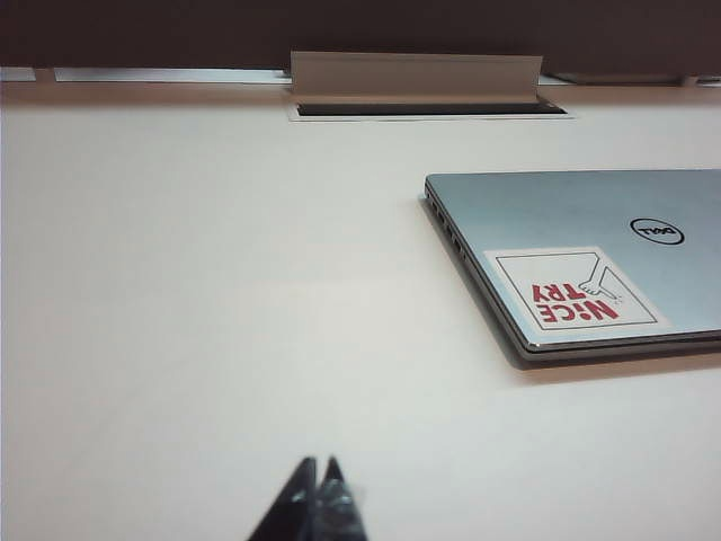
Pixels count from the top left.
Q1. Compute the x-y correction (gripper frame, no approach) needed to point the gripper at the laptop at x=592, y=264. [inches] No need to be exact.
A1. 6 in to the right / 4 in down

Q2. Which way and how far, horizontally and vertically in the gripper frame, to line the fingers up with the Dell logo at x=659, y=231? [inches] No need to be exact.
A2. 9 in to the right / 4 in down

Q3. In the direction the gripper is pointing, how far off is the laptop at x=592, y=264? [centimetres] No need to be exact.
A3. 26 cm

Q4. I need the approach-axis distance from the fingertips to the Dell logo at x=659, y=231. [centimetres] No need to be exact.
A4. 31 cm

